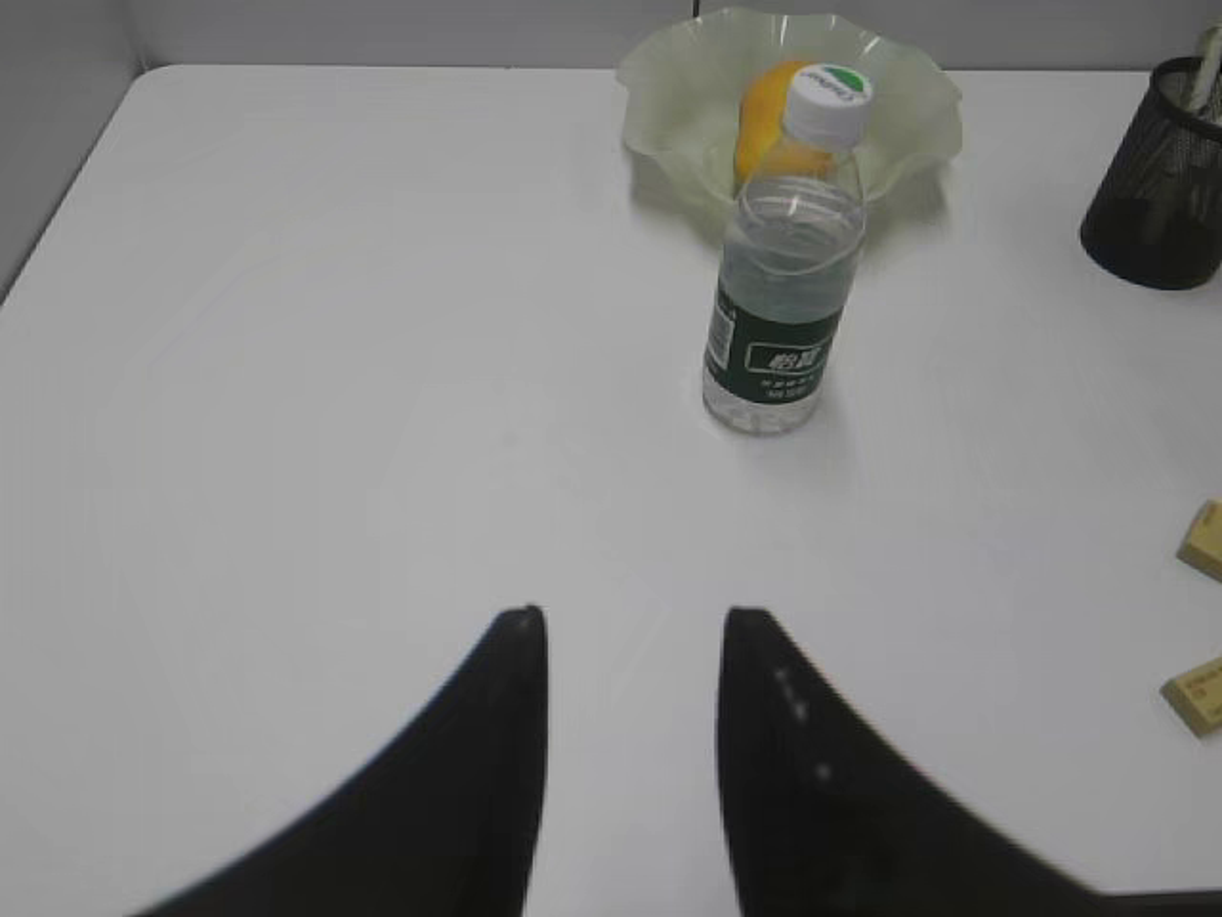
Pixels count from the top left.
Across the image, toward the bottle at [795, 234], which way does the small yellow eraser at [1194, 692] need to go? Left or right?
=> left
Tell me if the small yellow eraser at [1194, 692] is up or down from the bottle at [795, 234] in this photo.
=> down
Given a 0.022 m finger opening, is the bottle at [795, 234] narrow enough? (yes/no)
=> no
